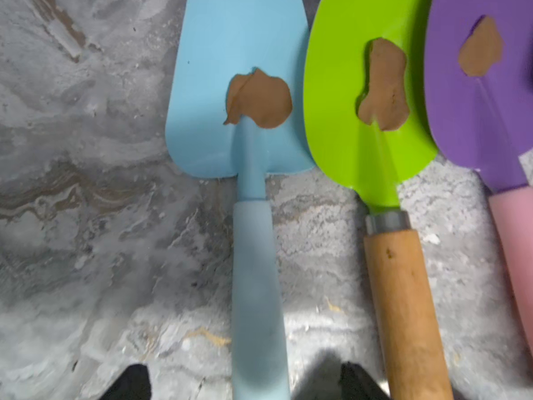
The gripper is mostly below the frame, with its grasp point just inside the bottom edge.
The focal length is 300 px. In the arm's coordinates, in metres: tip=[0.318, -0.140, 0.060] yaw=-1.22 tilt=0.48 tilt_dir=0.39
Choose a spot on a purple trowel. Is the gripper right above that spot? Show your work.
Purple trowel: pixel (491, 113)
Where the gripper would land: (249, 348)
Offset right in the picture ~ 0.110 m
Offset up in the picture ~ 0.093 m
Picture right, in the arm's axes = (cos(yaw), sin(yaw)) = (cos(-1.22), sin(-1.22)) = (0.344, -0.939)
Picture up, in the arm's axes = (-sin(yaw), cos(yaw)) = (0.939, 0.344)
Move = offset right * picture right + offset up * picture up = 0.110 * (0.344, -0.939) + 0.093 * (0.939, 0.344) = (0.125, -0.071) m
Target = tip + move = (0.318, -0.140) + (0.125, -0.071) = (0.443, -0.211) m
Length of the move = sqrt(0.125**2 + (-0.071)**2) = 0.144 m
Lined up (within 0.02 m)? 0.144 >= 0.02, so no
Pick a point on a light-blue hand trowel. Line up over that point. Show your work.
Light-blue hand trowel: pixel (243, 23)
Where the gripper would land: (249, 348)
Offset right in the picture ~ -0.002 m
Offset up in the picture ~ 0.126 m
Picture right, in the arm's axes = (cos(yaw), sin(yaw)) = (cos(-1.22), sin(-1.22)) = (0.344, -0.939)
Picture up, in the arm's axes = (-sin(yaw), cos(yaw)) = (0.939, 0.344)
Move = offset right * picture right + offset up * picture up = -0.002 * (0.344, -0.939) + 0.126 * (0.939, 0.344) = (0.118, 0.045) m
Target = tip + move = (0.318, -0.140) + (0.118, 0.045) = (0.436, -0.095) m
Length of the move = sqrt(0.118**2 + 0.045**2) = 0.126 m
Lined up to begin with (within 0.02 m)? 0.126 >= 0.02, so no
